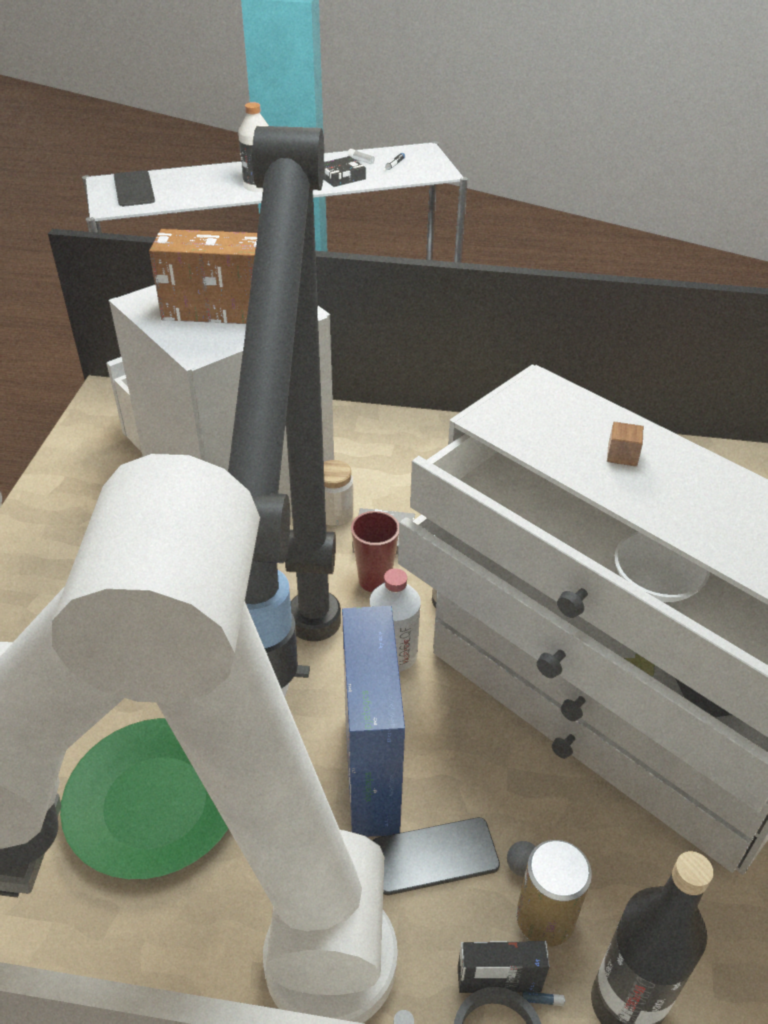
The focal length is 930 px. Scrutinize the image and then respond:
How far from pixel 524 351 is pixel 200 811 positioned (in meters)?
0.940

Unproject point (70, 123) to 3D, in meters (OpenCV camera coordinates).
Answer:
(-1.610, -1.995, 4.784)

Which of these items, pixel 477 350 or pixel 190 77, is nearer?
pixel 477 350

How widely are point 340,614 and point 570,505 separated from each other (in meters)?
0.422

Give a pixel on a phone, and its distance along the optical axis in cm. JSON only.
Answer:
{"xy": [437, 855], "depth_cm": 109.7}

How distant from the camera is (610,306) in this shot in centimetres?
154.9

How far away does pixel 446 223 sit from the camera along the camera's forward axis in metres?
4.004

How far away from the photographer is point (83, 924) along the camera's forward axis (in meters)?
1.041

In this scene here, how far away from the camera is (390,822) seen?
1.101 m

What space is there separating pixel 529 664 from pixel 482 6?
341.7cm

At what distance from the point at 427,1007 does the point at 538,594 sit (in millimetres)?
457

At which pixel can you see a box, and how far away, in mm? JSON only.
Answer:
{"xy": [203, 275], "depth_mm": 1271}

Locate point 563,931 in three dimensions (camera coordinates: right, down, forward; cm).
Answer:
(19.3, 45.1, 100.2)

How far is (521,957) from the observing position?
955mm

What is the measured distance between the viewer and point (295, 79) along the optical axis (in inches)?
106.31

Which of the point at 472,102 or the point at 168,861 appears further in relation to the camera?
the point at 472,102

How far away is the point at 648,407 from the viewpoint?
5.486 ft

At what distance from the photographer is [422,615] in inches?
54.25

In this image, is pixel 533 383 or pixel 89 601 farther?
pixel 533 383
